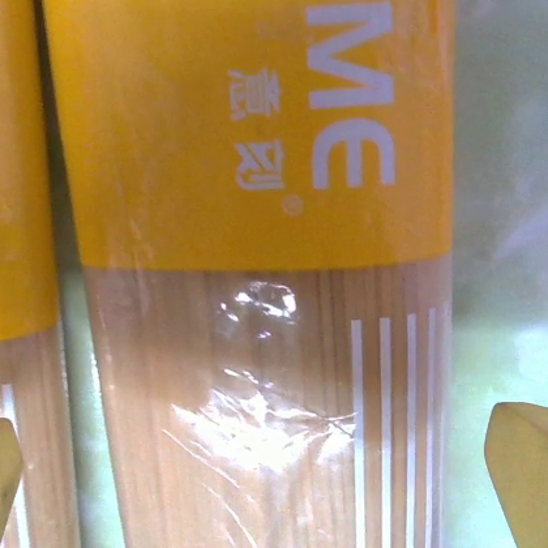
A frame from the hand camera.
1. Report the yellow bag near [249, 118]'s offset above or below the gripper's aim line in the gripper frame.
up 53 millimeters
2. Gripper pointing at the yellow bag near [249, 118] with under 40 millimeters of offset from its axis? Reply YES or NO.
NO
